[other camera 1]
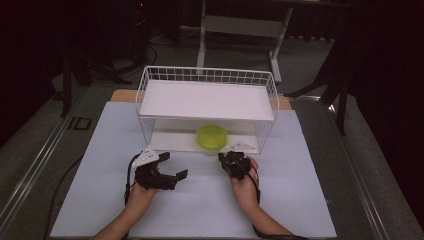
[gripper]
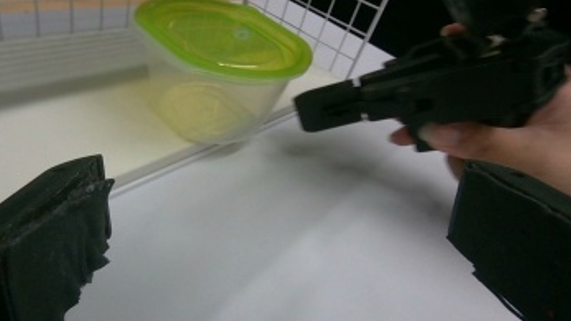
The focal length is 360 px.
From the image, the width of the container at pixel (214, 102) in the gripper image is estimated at ninety-three millimetres.
